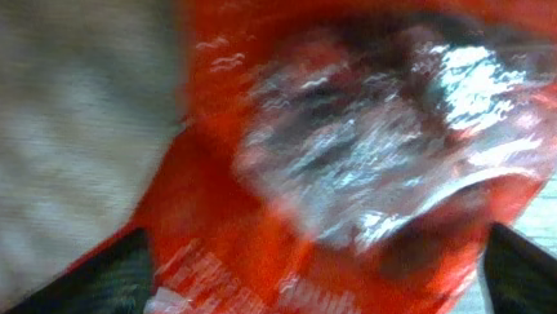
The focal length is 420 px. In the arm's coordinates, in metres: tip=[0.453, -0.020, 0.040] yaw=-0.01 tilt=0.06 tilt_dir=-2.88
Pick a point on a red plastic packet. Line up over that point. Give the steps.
Red plastic packet: at (261, 278)
Where the gripper would land: (318, 216)
Offset right in the image ≈ -0.014 m
Offset up in the image ≈ -0.013 m
Image right, in the arm's axes = (cos(yaw), sin(yaw)) = (cos(-0.01), sin(-0.01)) = (1.000, -0.010)
Image up, in the arm's axes = (-sin(yaw), cos(yaw)) = (0.010, 1.000)
Move = offset right · image right + offset up · image up = -0.014 · (1.000, -0.010) + (-0.013) · (0.010, 1.000) = (-0.014, -0.013) m
New position = tip + move = (0.453, -0.020) + (-0.014, -0.013) = (0.439, -0.033) m
Length of the move = √((-0.014)² + (-0.013)²) = 0.019 m
Lined up before moving (within 0.02 m)? 0.019 < 0.02, so yes
